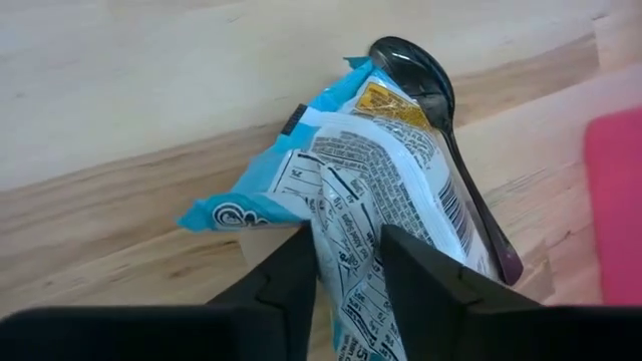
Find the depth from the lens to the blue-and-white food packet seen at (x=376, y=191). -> 10.2 cm
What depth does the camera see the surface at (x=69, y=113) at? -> 12.9 cm
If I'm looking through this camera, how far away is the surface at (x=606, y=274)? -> 24.0 cm
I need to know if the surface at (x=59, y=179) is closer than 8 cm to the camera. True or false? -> False
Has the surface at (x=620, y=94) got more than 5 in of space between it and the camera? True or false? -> True
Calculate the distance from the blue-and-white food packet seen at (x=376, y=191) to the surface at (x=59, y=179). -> 12.5 cm
